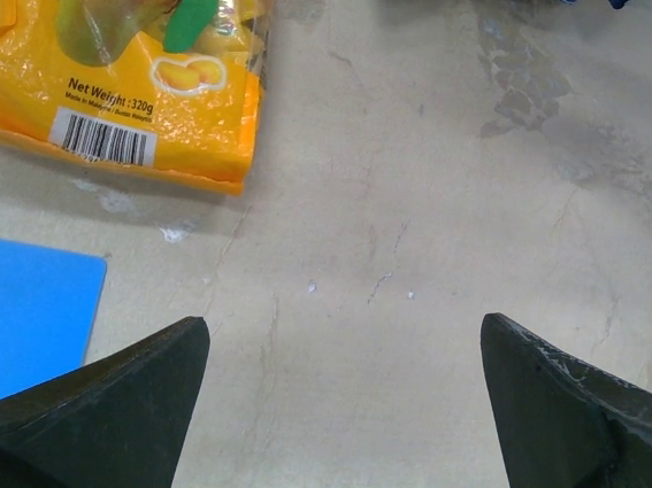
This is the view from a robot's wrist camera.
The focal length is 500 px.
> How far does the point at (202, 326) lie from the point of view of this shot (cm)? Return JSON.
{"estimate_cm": 15}
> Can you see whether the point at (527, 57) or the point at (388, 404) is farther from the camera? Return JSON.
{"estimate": "point at (527, 57)"}
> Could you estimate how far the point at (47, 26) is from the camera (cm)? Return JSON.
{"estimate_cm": 22}
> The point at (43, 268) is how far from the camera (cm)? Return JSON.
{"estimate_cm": 27}
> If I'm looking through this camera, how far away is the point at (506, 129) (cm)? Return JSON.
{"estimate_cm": 39}
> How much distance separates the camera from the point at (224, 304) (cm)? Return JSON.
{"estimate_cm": 30}
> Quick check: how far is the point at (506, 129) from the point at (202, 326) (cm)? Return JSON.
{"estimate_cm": 32}
